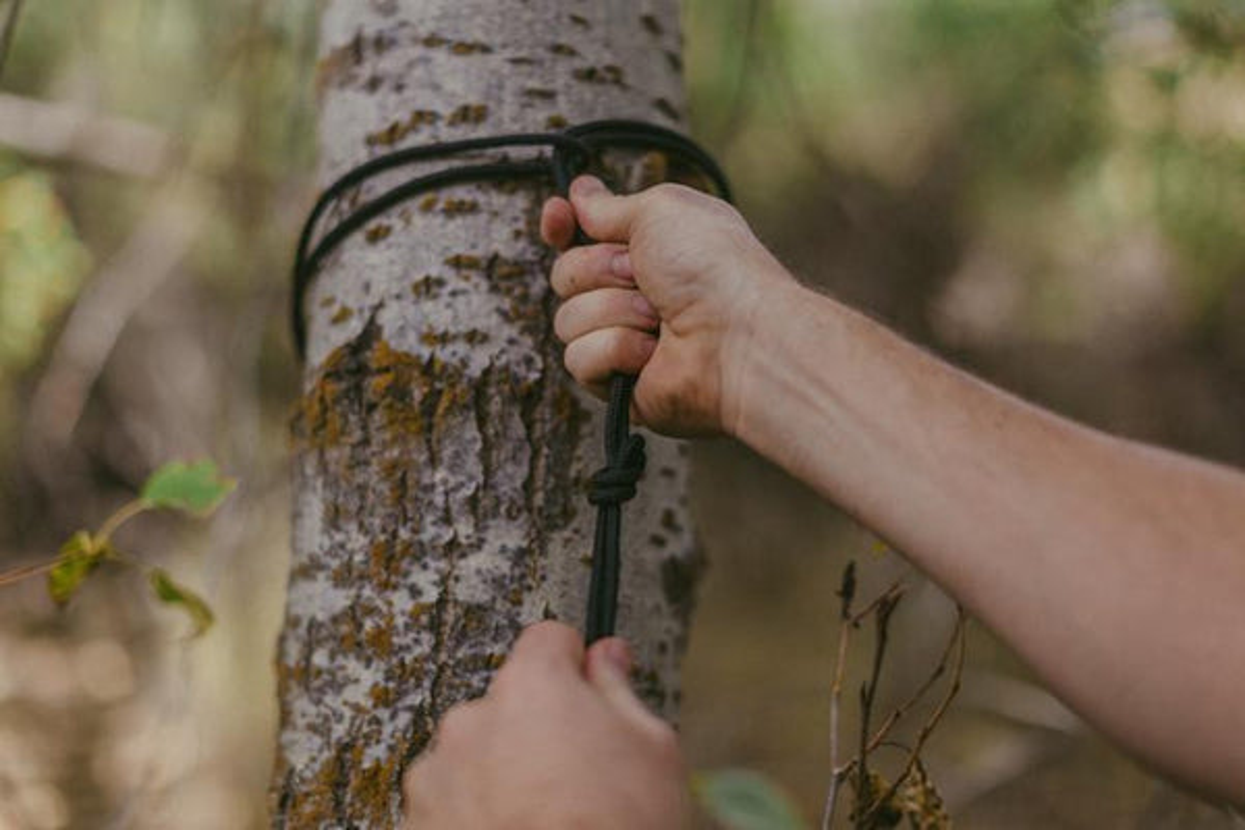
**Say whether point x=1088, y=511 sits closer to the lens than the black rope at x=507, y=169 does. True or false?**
True

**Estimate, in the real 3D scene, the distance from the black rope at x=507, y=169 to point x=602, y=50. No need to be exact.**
~7 centimeters

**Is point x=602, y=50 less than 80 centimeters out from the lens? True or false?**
True

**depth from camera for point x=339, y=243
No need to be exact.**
~55 centimeters

